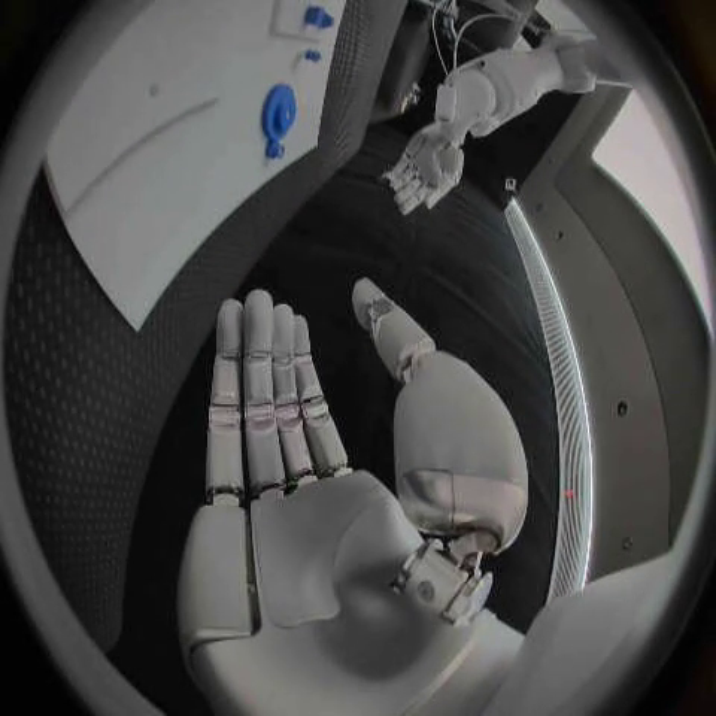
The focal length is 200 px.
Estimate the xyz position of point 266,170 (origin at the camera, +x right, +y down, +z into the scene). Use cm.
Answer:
(-12.1, -20.7, 21.6)

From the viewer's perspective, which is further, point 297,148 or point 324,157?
point 324,157

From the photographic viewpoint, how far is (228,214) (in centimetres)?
19.5

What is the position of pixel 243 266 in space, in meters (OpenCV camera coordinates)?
(-0.179, -0.119, 0.285)

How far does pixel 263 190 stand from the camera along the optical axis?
239 millimetres

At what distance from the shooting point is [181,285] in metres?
0.17

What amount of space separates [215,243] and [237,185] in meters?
0.06

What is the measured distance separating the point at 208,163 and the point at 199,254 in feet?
0.28

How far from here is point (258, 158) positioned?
0.19m

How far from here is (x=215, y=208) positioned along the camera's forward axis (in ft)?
0.55

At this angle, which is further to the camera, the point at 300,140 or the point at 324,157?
the point at 324,157

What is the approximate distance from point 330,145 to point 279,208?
0.21 metres

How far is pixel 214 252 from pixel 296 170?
20.7 centimetres

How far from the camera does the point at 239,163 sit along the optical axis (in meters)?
0.16

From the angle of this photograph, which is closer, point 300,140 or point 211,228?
point 211,228

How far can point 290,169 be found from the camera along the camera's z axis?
0.908ft

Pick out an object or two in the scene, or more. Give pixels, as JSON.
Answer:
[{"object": "blue disc", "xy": [278, 112]}]

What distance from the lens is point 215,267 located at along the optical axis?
0.711ft
